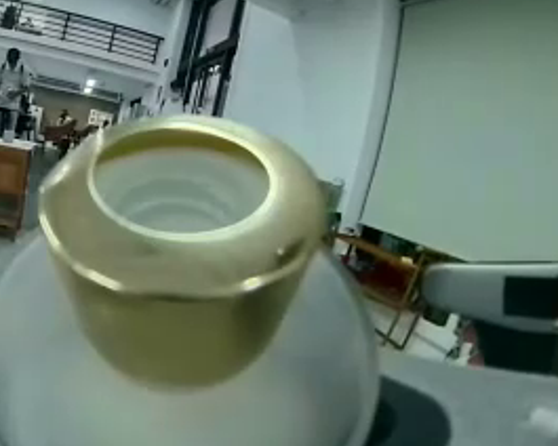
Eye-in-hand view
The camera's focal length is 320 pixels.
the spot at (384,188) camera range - 2.35 m.
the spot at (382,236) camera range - 2.61 m.
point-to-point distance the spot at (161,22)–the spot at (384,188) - 5.82 m.
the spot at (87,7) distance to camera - 4.48 m.
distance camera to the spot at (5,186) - 1.58 m.
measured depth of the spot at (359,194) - 2.40 m.
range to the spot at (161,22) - 5.46 m.
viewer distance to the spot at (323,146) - 2.57 m.
